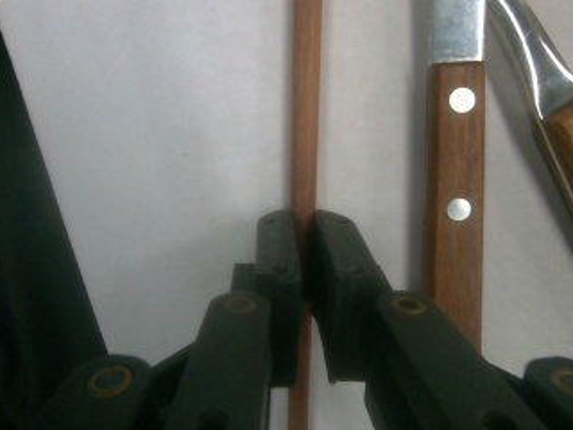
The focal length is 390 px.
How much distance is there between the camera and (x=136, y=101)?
4.05 inches

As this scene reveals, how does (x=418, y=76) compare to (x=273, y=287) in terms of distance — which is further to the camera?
(x=418, y=76)

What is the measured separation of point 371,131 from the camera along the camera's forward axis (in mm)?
109

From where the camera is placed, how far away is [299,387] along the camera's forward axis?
0.321 feet

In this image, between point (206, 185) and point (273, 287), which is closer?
point (273, 287)

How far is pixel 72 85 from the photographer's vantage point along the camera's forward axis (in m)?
0.101

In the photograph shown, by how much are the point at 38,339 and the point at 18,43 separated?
0.120 metres

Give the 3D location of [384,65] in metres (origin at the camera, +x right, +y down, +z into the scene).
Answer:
(0.026, -0.041, 0.107)

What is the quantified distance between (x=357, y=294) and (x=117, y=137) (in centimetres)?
7.7

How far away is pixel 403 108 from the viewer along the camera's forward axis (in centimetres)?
10.9

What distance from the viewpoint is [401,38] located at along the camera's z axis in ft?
0.350

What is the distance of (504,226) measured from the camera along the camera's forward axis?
4.52 inches

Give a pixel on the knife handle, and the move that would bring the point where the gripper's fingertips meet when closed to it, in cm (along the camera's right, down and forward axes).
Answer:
(455, 196), offset (3.9, -1.1, -1.2)

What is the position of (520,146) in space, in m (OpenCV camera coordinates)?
(0.066, -0.019, 0.112)

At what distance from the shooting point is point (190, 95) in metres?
0.104

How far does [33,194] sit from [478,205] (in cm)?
15.7

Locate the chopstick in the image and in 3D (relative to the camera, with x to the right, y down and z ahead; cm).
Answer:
(305, 108), at (0.5, -2.8, 10.4)

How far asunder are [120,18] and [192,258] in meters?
0.067
